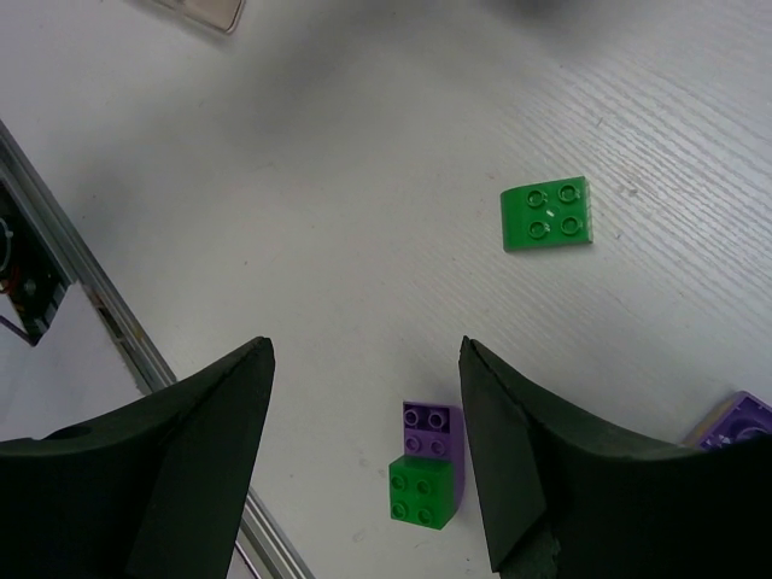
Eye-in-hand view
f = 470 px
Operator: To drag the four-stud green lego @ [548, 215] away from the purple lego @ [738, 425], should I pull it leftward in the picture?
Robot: yes
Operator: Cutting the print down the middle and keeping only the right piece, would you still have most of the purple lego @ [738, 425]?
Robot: yes
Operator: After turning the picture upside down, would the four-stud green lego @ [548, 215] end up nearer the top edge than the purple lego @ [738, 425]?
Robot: no
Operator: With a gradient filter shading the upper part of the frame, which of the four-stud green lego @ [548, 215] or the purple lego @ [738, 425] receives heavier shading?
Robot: the four-stud green lego
